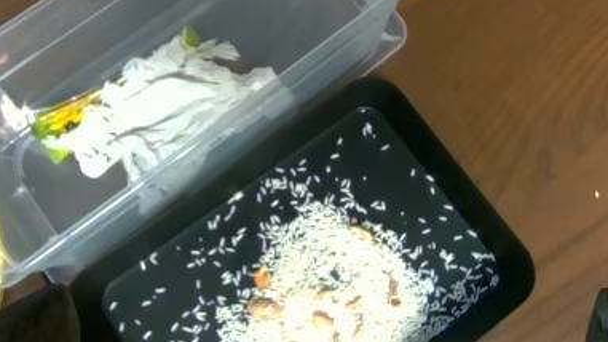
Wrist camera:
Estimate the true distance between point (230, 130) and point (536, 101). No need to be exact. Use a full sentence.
distance from point (230, 130) to point (536, 101) is roughly 25 cm
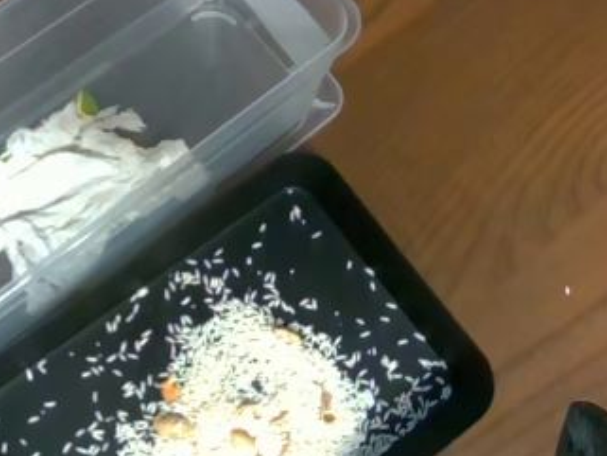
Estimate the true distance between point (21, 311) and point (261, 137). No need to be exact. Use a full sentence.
distance from point (21, 311) to point (261, 137) is roughly 17 cm
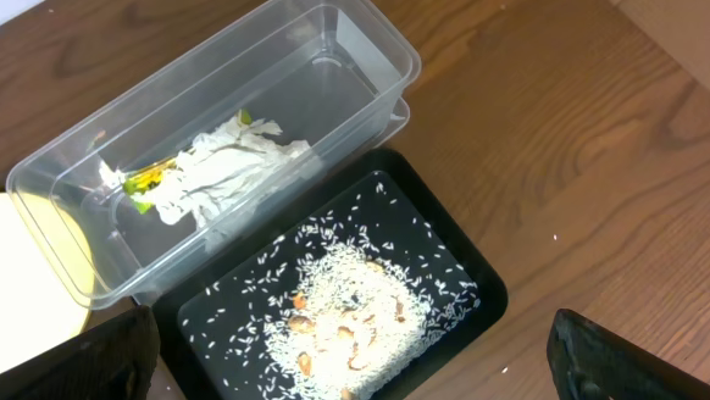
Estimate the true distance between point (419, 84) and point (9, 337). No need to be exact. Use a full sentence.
distance from point (419, 84) to point (9, 337) is roughly 47 cm
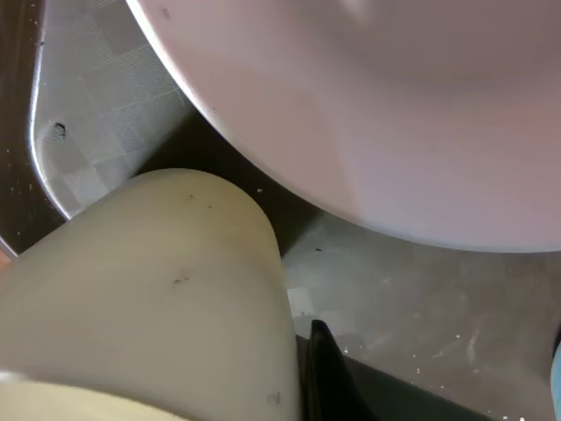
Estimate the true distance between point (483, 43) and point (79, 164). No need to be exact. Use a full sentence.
distance from point (483, 43) to point (79, 164) is roughly 12 cm
